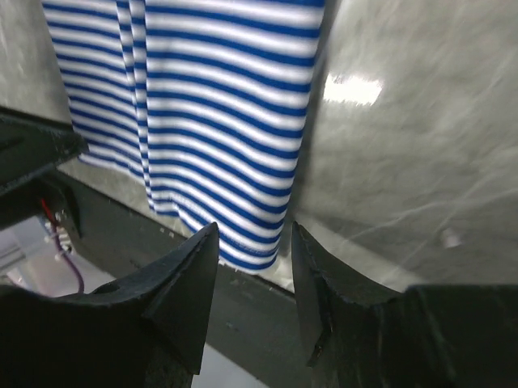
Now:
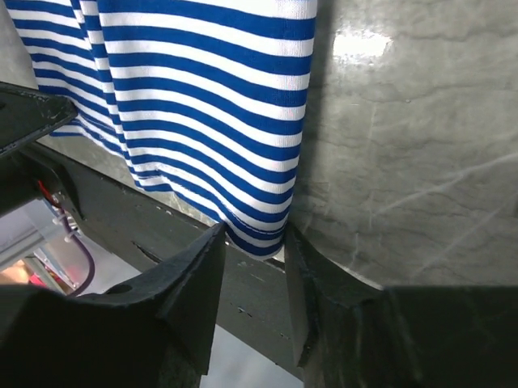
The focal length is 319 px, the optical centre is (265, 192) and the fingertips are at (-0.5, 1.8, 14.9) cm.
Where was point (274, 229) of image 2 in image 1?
[267, 249]
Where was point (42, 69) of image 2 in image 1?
[78, 107]
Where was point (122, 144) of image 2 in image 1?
[146, 175]
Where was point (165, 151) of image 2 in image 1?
[181, 183]
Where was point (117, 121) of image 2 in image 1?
[145, 156]
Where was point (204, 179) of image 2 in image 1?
[208, 208]
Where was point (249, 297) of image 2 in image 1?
[238, 313]
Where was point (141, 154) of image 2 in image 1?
[159, 185]
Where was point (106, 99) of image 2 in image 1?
[139, 138]
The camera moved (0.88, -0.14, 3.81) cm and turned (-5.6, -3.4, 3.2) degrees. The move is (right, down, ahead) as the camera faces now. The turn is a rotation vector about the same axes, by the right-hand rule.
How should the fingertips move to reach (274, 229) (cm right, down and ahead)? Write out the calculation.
Same point in image 1: (267, 249)
Lens distortion: small
With the camera's turn undone = (267, 249) rotated by (5.6, 3.4, -3.2) degrees = (288, 217)
Parallax in x = 288 − 274 = 14 px
Pixels from centre = 288 − 265 = 23 px
Depth = (focal length × move right − pixels from centre × move ahead) / parallax = (319 × 0.88 − 23 × 3.81) / 14 = (280.72 − 87.63) / 14 = 193.09 / 14 = 13.8 cm
Right of the camera = (x − centre x) × depth / focal length = (274 − 265) × 13.8 / 319 = 0.4 cm
Down from the camera = (y − centre y) × depth / focal length = (229 − 192) × 13.8 / 319 = 1.6 cm
From the fingertips = (right, down, depth) − fingertips = (0.4, 1.6, 13.8) − (-0.5, 1.8, 14.9) = (0.9, -0.2, -1.1) cm
If I closed now, would that point be between the fingertips? maybe
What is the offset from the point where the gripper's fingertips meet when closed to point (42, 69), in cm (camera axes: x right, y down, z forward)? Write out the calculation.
Same point in image 1: (78, 107)
Lens distortion: small
With the camera's turn undone = (78, 107) rotated by (5.6, 3.4, -3.2) degrees = (92, 86)
Parallax in x = 92 − 42 = 50 px
Pixels from centre = 92 − 265 = -173 px
Depth = (focal length × move right − pixels from centre × move ahead) / parallax = (319 × 0.88 − (-173) × 3.81) / 50 = (280.72 − (-659.13)) / 50 = 939.85 / 50 = 18.8 cm
Right of the camera ≈ -13.3 cm
Down from the camera ≈ -7.4 cm
From the fingertips = (right, down, depth) − fingertips = (-13.3, -7.4, 18.8) − (-0.5, 1.8, 14.9) = (-12.8, -9.2, 3.9) cm
If I closed now, would that point be between the fingertips? no
